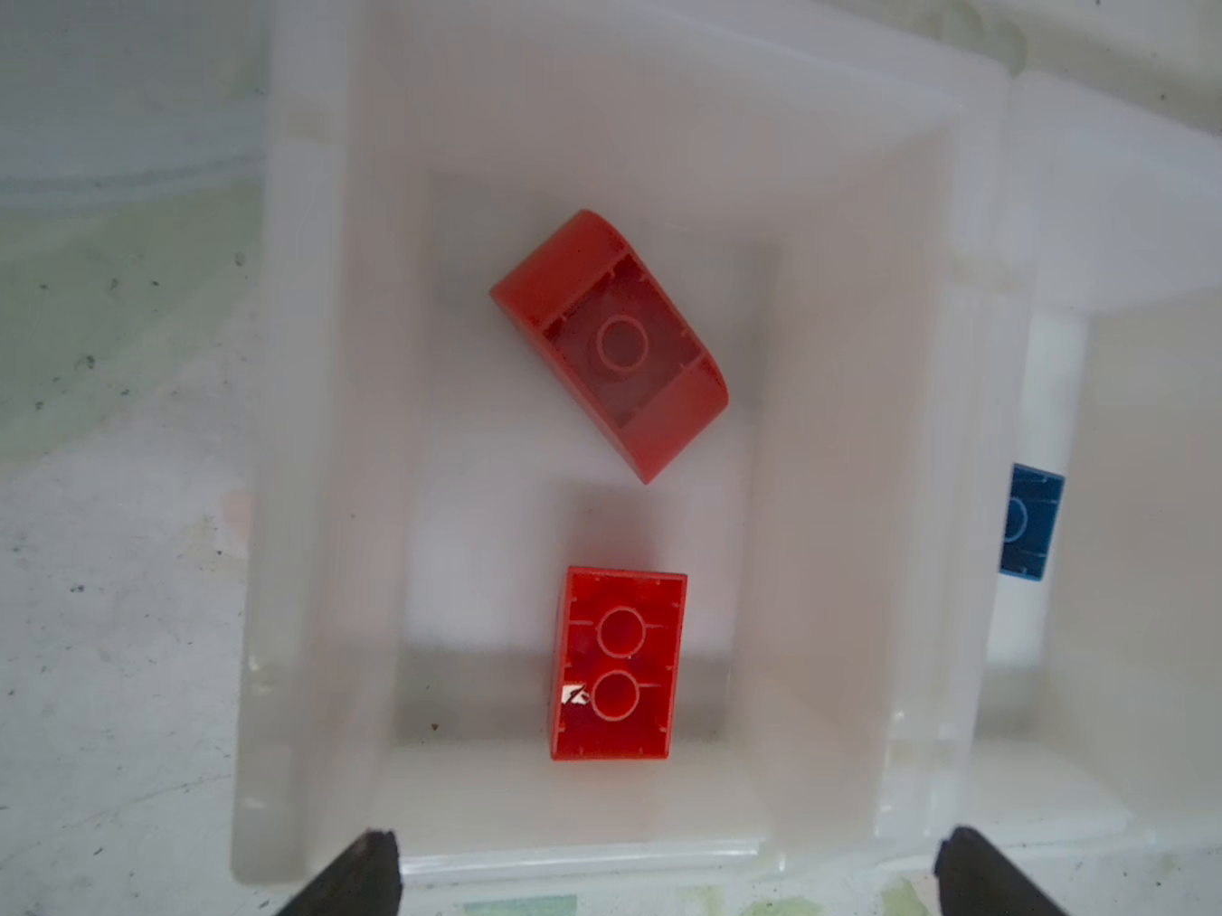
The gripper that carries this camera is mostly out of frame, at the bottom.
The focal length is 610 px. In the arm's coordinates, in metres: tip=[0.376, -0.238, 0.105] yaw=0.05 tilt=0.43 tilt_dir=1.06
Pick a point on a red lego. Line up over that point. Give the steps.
Red lego: at (582, 296)
Where the gripper would land: (613, 702)
Gap right in the picture ≈ -0.006 m
Gap up in the picture ≈ 0.096 m
Picture right, in the arm's axes = (cos(yaw), sin(yaw)) = (cos(0.05), sin(0.05)) = (0.999, 0.050)
Picture up, in the arm's axes = (-sin(yaw), cos(yaw)) = (-0.050, 0.999)
Move = gap right × picture right + gap up × picture up = -0.006 × (0.999, 0.050) + 0.096 × (-0.050, 0.999) = (-0.011, 0.096) m
New position = tip + move = (0.376, -0.238) + (-0.011, 0.096) = (0.365, -0.142) m
Length of the move = √((-0.011)² + 0.096²) = 0.097 m
Lined up before the move (within 0.02 m)? 0.097 ≥ 0.02, so no
